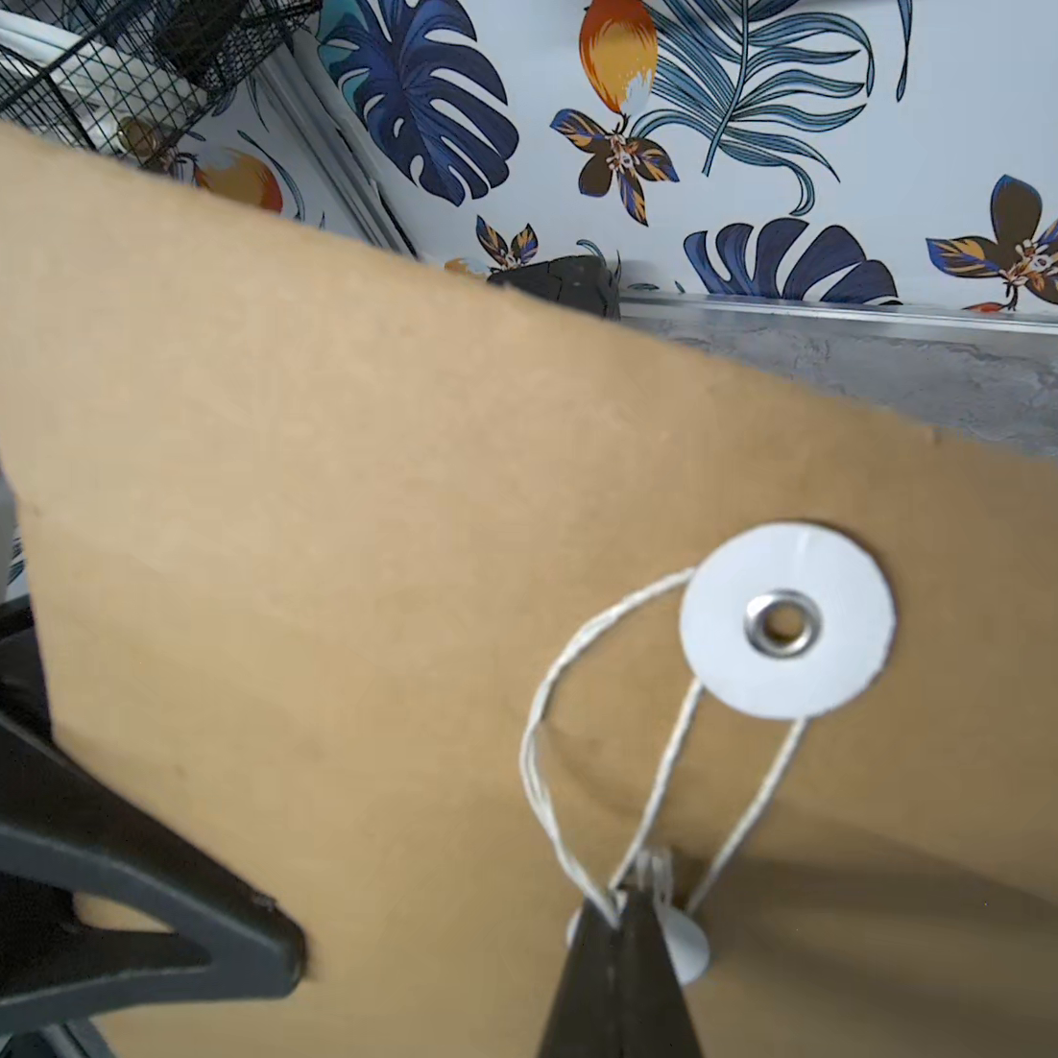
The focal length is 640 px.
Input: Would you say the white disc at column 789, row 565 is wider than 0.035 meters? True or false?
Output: False.
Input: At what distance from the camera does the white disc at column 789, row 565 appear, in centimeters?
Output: 7.2 centimeters.
